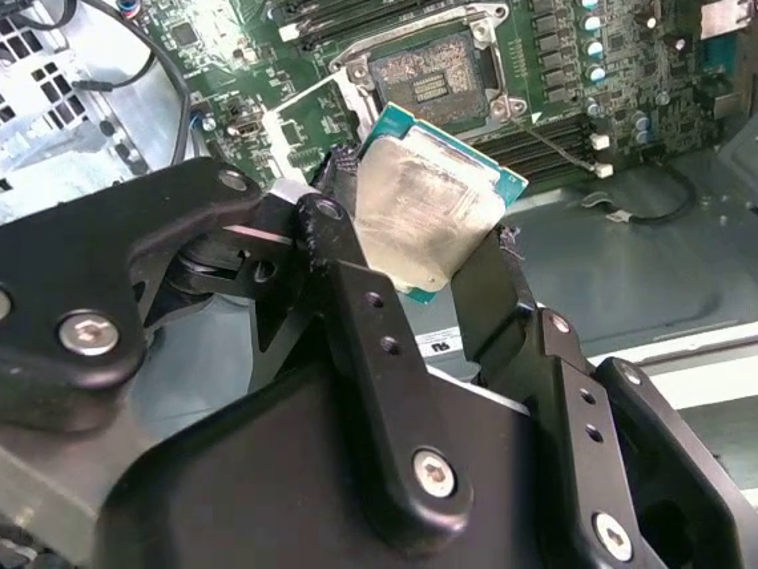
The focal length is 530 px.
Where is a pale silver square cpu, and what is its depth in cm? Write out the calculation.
Pixel: (430, 204)
Edge pixels: (355, 172), (478, 244)
Span in the image = √((478 − 355)² + (244 − 172)²) = 143 px
Real span ≈ 4.1 cm
Depth = focal length × real span / span in the image = 530 × 4.1 / 143 = 15.2 cm
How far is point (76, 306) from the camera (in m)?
0.063
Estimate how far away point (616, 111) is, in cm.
31.3
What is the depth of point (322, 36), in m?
0.288
